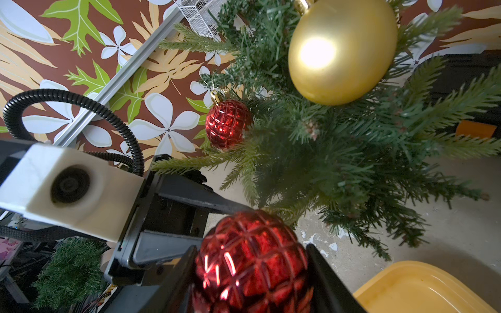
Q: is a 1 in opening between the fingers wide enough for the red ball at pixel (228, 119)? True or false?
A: false
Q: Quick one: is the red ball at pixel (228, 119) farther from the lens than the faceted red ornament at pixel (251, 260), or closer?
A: farther
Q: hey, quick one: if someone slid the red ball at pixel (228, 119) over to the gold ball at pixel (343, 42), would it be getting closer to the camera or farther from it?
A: closer
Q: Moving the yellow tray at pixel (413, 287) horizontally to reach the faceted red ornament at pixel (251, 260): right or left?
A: left
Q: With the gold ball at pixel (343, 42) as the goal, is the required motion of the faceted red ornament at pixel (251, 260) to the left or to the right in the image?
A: right
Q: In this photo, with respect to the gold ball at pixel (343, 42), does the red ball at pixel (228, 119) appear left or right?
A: left
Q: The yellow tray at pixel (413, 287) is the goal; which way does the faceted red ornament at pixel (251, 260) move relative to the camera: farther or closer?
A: farther
